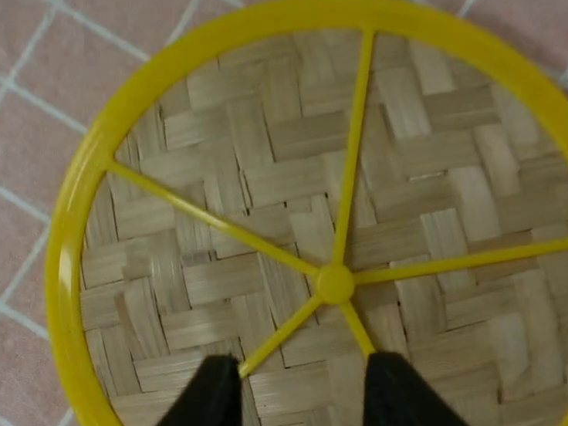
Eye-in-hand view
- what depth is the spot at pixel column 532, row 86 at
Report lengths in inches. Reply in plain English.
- Measured from the camera, the spot at pixel column 532, row 86 is 10.0 inches away.
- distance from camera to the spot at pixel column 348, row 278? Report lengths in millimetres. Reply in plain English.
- The spot at pixel column 348, row 278 lies at roughly 246 millimetres from the camera.
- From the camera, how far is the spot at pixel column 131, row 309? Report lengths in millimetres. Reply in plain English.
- The spot at pixel column 131, row 309 sits 253 millimetres from the camera.
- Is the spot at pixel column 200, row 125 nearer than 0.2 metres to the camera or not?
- no
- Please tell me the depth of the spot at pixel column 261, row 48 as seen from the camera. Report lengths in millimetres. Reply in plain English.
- From the viewpoint of this photo, the spot at pixel column 261, row 48 is 257 millimetres away.
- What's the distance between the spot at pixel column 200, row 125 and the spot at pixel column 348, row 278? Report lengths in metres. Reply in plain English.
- The vector from the spot at pixel column 200, row 125 to the spot at pixel column 348, row 278 has a length of 0.077 metres.
